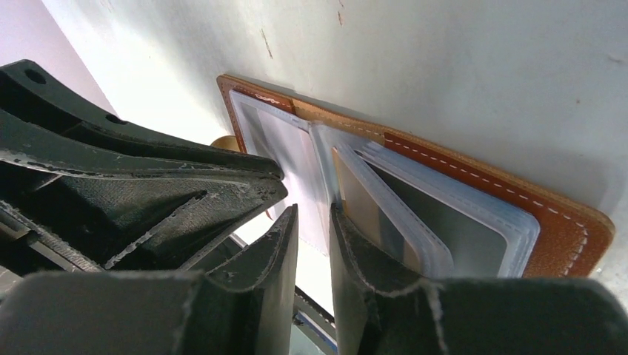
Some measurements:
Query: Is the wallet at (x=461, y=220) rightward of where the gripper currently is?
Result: Yep
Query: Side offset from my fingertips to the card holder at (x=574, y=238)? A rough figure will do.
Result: 6 cm to the right
